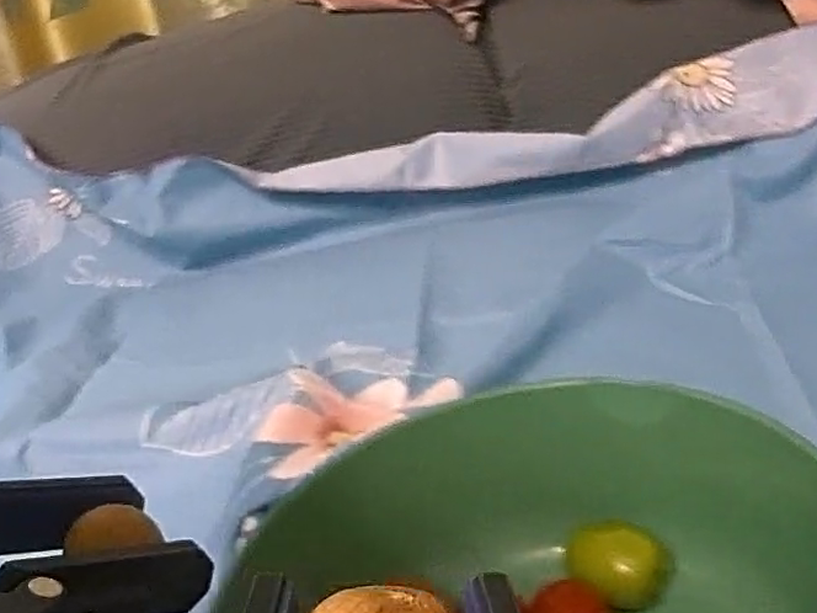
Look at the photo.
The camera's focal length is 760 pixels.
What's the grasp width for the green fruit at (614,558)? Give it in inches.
1.1 inches

